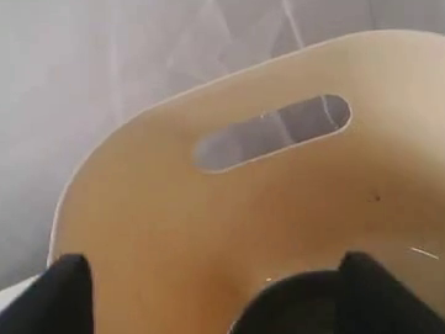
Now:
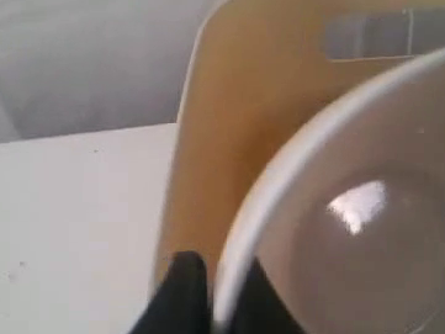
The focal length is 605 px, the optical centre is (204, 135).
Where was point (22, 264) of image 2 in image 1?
out of view
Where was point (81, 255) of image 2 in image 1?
out of view
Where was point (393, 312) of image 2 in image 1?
out of view
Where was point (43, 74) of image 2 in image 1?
out of view
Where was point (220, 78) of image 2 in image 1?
[100, 239]
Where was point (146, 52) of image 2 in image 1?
[71, 176]
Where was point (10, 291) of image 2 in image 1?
out of view
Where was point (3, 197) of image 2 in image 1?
out of view
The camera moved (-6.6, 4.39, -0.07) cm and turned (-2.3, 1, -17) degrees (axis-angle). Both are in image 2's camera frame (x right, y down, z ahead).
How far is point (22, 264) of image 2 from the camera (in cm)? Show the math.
Match in image 1: out of view, so can't triangulate
Estimated depth ≈ 36.9 cm
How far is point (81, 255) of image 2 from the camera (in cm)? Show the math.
Match in image 1: out of view, so can't triangulate
Estimated depth ≈ 36.8 cm
